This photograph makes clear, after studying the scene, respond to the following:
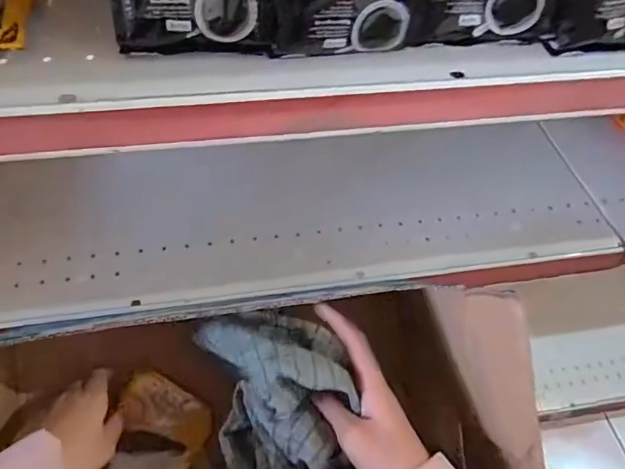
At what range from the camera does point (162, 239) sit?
546 mm

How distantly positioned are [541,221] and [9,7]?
0.59 m

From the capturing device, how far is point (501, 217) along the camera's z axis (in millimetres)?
637

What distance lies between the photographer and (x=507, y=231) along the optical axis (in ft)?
2.07

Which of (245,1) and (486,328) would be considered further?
(486,328)

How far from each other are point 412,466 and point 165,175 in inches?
14.75

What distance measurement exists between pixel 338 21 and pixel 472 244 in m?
0.39

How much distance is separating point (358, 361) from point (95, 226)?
0.32 metres

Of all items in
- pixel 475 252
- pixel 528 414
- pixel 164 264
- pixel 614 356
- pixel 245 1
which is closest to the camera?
pixel 245 1

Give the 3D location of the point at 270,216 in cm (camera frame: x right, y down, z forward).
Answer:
(-5.0, -2.2, 57.8)

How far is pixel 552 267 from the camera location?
0.64 metres

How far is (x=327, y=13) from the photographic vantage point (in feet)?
0.96

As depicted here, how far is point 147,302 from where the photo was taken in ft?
1.68

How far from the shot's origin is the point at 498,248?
62.5cm

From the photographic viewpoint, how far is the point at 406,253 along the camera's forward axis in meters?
0.61

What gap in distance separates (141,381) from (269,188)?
0.24m

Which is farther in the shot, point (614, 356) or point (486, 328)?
point (614, 356)

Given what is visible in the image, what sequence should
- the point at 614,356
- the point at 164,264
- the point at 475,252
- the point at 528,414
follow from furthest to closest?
the point at 614,356
the point at 475,252
the point at 164,264
the point at 528,414

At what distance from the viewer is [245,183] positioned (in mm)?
573

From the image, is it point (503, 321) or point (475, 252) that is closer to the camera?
point (503, 321)

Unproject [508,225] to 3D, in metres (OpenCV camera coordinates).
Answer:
(0.230, -0.014, 0.634)

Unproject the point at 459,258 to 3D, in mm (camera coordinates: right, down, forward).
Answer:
(167, 25, 617)
